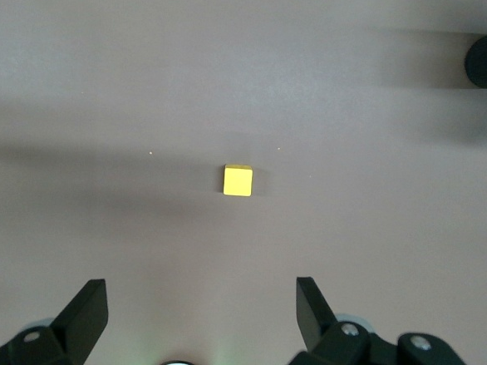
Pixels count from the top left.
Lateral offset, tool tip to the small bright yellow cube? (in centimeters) 4.3 cm to the right
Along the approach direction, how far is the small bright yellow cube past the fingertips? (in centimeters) 41.2 cm
